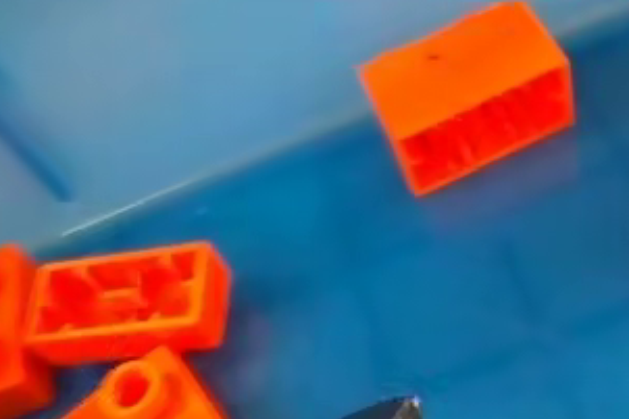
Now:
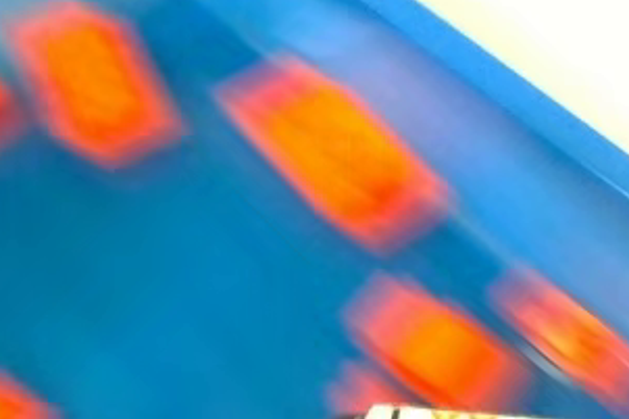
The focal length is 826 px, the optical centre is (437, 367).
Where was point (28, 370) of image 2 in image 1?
out of view
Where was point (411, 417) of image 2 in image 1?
moved
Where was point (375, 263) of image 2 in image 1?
out of view
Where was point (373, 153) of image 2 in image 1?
out of view
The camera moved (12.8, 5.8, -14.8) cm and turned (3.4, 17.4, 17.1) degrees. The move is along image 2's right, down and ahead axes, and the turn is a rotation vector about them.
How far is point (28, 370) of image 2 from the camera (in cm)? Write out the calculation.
Same point in image 1: out of view, so can't triangulate
Estimated depth ~ 22.7 cm
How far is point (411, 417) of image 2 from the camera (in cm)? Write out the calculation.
Same point in image 1: it moved, so can't triangulate
Estimated depth ~ 9.7 cm
